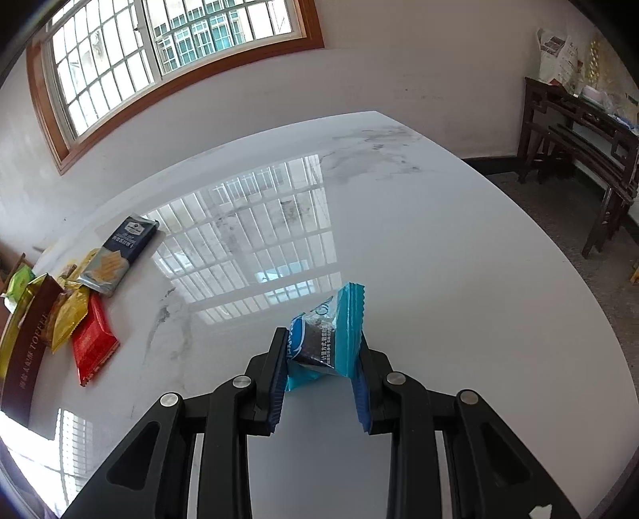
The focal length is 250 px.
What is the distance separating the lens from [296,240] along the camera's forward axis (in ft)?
0.639

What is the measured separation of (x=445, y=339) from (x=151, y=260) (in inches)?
10.75

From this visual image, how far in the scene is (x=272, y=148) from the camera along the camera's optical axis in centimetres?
37.2

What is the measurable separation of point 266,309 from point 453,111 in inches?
58.41

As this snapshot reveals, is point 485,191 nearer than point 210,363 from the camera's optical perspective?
No

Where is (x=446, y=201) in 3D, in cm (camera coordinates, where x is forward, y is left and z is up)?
(19.9, -11.8, 6.4)

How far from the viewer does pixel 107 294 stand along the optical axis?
189 mm

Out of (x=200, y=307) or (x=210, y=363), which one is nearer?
(x=210, y=363)

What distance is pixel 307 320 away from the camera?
4.05 inches

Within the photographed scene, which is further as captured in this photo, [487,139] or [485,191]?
[487,139]

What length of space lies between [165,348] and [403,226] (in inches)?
7.89

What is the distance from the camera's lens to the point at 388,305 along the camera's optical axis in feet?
0.463

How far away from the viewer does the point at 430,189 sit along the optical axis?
8.54 inches

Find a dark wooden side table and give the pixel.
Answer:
(578, 127)

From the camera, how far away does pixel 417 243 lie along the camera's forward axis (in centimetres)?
17.0

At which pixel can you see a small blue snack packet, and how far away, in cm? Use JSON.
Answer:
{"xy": [328, 339], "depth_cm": 9.6}

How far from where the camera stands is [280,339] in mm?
103

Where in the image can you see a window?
(159,52)

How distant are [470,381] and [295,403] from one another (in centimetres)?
9.1

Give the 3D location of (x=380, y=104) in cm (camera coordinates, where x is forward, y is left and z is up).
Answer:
(96.4, -30.0, 80.3)
